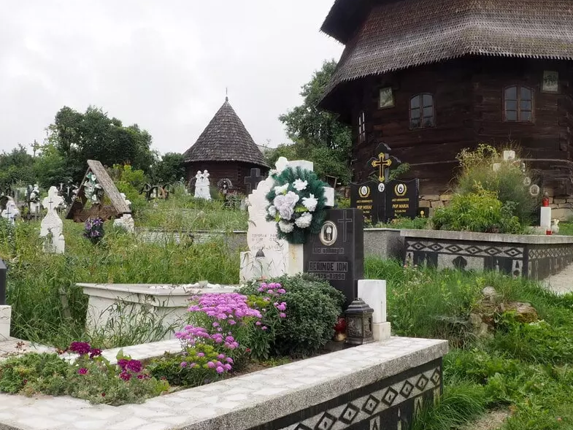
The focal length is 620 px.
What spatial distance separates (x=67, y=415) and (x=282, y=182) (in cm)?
413

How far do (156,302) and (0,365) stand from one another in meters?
3.20

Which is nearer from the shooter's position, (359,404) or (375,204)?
(359,404)

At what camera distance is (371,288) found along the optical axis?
222 inches

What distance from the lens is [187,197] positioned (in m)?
20.6

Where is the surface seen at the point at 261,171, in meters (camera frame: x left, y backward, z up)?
(1.32, -32.77, 2.33)

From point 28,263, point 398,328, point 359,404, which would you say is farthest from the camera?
point 28,263

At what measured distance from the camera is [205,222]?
493 inches

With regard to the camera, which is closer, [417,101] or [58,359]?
[58,359]

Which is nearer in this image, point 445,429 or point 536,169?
point 445,429

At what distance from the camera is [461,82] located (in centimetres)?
1833

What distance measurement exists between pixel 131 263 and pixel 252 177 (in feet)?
12.7

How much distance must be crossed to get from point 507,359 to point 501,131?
13.0 metres

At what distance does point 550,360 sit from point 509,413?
1.52m

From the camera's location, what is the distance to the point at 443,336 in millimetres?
6984

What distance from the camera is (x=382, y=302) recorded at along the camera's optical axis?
563cm

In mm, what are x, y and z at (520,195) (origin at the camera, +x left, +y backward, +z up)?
(-4339, -11516, 367)

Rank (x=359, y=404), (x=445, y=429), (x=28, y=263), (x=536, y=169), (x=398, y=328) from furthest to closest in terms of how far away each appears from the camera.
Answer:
(x=536, y=169), (x=28, y=263), (x=398, y=328), (x=445, y=429), (x=359, y=404)

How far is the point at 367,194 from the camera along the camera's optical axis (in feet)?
45.2

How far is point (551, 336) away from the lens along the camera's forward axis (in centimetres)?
669

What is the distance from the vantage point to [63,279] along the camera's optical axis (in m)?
8.10

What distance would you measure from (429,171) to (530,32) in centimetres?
480

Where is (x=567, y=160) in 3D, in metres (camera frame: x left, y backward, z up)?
(-8.23, -18.15, 1.61)
